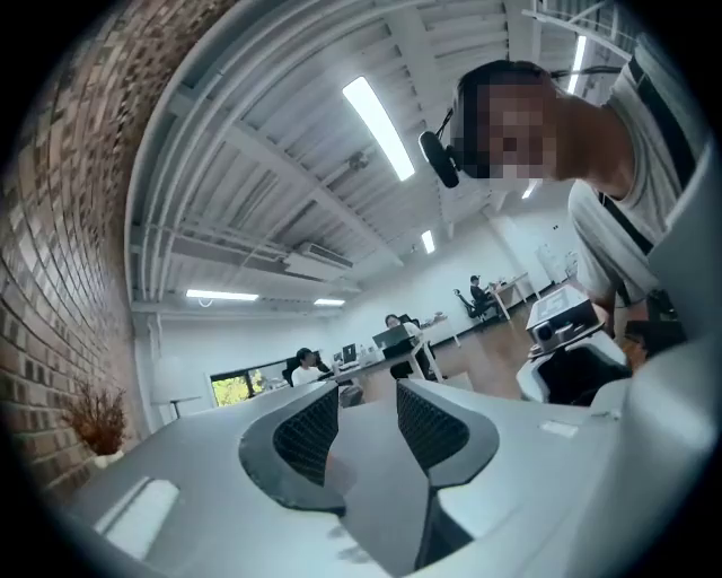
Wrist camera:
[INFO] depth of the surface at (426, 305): 4.0 m
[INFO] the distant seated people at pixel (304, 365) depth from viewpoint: 2.1 m
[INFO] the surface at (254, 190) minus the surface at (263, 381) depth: -1.6 m
